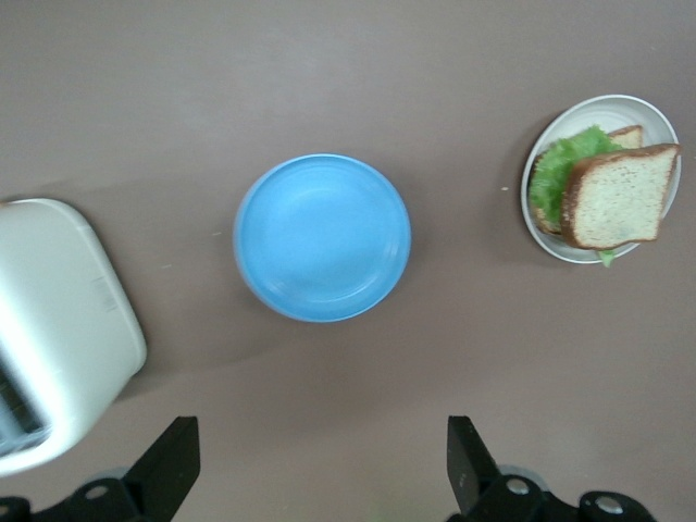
Question: Does the photo show a sandwich? True or false?
Answer: true

Question: What's the depth of the spot at pixel <147, 498> in this frame (cm)? A rough figure will do. Tell me briefly.
Answer: 11 cm or so.

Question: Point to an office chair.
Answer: I don't see any office chair in this image.

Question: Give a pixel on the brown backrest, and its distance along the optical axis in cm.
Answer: I don't see any brown backrest in this image.

